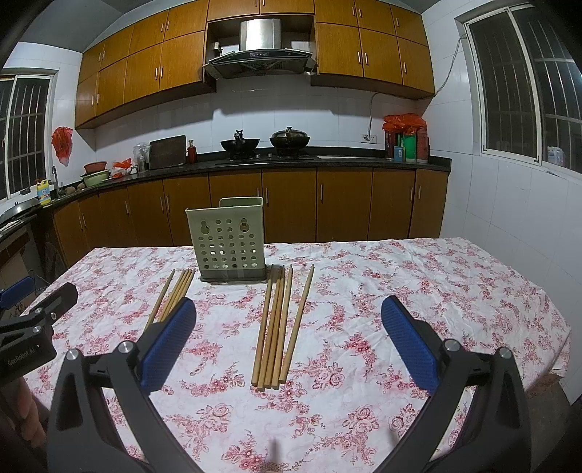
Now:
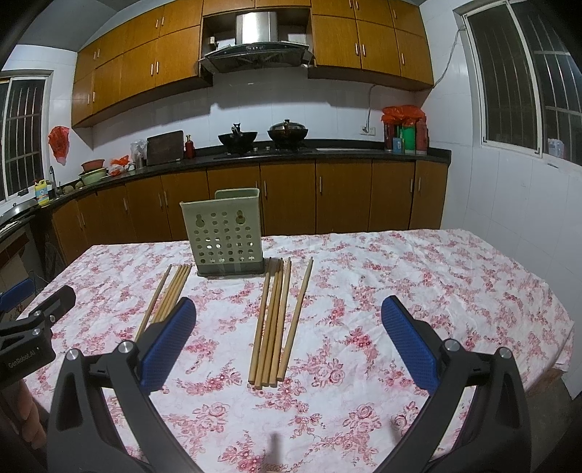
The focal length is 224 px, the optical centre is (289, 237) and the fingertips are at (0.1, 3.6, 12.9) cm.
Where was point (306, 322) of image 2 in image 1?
[307, 327]
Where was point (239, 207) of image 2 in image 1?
[244, 215]
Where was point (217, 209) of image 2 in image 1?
[222, 216]
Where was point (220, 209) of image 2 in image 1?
[225, 216]
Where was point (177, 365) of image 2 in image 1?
[180, 367]
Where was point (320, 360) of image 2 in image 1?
[321, 363]
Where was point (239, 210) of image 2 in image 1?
[244, 217]
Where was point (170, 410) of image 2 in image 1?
[173, 410]
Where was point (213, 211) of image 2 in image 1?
[218, 218]
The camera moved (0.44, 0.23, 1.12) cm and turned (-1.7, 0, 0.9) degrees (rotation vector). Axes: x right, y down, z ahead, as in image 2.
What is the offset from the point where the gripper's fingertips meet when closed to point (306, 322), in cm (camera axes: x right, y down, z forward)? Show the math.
Match in image 1: (307, 327)
Lens distortion: small
Corrected for the turn = (307, 327) rotated by (1.7, 0, -0.9) degrees = (308, 319)
Disparity in y = 319 - 322 = -3 px, too small to triangulate
Estimated depth ≈ 28.8 cm
Right of the camera ≈ 2.3 cm
Down from the camera ≈ 11.6 cm
Offset = (right, down, depth) - fingertips = (2.3, 11.6, 28.8) - (0.1, 3.6, 12.9) = (2.2, 8.0, 15.9) cm
Between the fingers? no
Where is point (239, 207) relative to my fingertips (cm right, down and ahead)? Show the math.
Match in image 1: (244, 215)
Lens distortion: small
Corrected for the turn = (244, 215) rotated by (1.7, 0, -0.9) degrees = (243, 209)
Disparity in x = 243 - 239 = 4 px, too small to triangulate
Estimated depth ≈ 34.8 cm
Right of the camera ≈ -7.9 cm
Down from the camera ≈ -4.8 cm
Offset = (right, down, depth) - fingertips = (-7.9, -4.8, 34.8) - (0.1, 3.6, 12.9) = (-8.0, -8.4, 21.9) cm
Between the fingers? no
